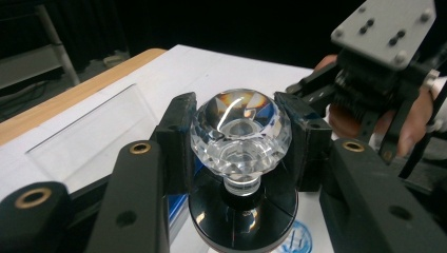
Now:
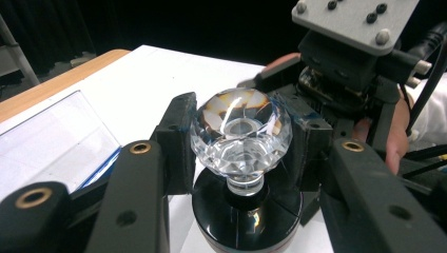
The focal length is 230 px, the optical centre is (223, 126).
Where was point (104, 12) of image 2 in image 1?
[139, 13]
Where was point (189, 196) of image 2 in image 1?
hidden
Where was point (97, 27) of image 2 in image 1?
[131, 28]
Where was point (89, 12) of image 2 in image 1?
[124, 13]
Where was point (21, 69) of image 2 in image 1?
[63, 66]
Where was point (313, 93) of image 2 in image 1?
[346, 91]
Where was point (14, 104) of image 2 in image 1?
[69, 97]
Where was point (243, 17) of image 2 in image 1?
[271, 19]
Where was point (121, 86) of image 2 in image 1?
[160, 83]
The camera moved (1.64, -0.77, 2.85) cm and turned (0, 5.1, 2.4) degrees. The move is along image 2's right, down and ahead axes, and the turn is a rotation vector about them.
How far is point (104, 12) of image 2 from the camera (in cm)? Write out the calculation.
In image 1: (139, 13)
Lens distortion: small
Without the rotation = (139, 13) rotated by (0, -5.1, -2.4) degrees = (110, 13)
Disparity in x = 110 − 104 = 6 px, too small to triangulate
Estimated depth ≈ 118.5 cm
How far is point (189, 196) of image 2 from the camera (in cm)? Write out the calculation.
In image 1: hidden, so can't triangulate
Estimated depth ≈ 25.9 cm
